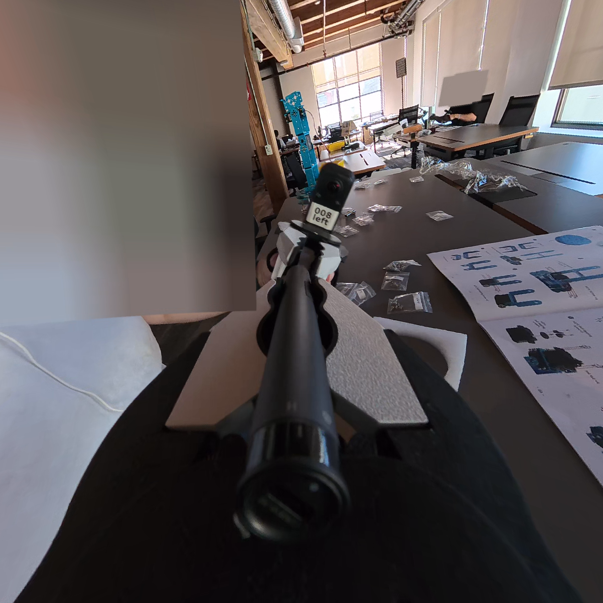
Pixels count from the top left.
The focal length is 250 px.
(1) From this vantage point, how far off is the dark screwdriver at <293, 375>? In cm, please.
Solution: 5.4 centimetres
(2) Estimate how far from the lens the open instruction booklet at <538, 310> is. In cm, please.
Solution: 32.5 centimetres
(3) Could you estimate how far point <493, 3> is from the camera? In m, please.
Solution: 4.502 metres
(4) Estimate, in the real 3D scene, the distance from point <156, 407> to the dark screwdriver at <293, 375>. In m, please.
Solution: 0.042 metres
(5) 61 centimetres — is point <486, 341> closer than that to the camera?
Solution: Yes
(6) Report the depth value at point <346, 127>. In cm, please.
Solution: 467.9 centimetres
